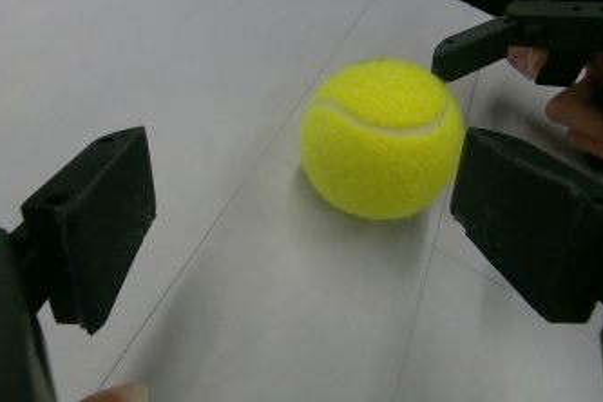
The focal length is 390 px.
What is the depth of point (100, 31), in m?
0.21
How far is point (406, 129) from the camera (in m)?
0.14
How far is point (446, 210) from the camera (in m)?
0.20
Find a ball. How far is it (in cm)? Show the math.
Position in the image: (382, 136)
Edge pixels: (382, 58), (382, 218)
Span in pixels = 218 - 58 = 160 px
Actual span ≈ 6.2 cm
Distance from the camera = focal length × actual span / span in pixels = 390 × 6.2 / 160 = 15.1 cm
